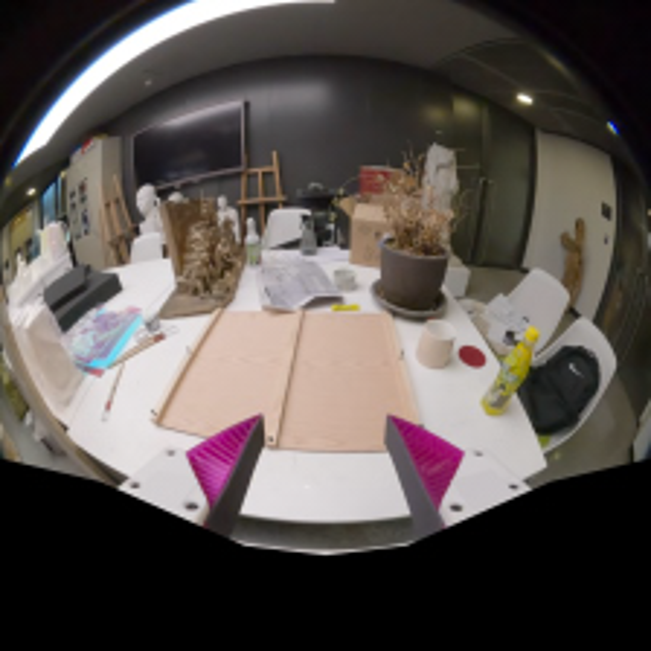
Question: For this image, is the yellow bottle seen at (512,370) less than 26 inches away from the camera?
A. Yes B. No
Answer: A

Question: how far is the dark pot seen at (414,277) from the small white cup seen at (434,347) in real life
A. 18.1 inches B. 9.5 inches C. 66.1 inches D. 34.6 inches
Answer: B

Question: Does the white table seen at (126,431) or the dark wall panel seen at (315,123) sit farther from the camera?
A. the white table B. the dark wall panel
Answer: B

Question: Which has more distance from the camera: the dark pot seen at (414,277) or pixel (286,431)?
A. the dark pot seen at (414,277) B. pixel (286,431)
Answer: A

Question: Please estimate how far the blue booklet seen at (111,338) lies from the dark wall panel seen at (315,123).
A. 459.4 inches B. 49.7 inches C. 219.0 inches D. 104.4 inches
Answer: D

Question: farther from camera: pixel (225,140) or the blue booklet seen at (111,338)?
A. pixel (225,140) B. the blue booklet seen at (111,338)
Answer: A

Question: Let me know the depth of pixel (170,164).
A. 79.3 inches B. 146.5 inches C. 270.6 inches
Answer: A

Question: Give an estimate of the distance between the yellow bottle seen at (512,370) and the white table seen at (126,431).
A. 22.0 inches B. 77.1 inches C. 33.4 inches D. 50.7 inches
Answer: C

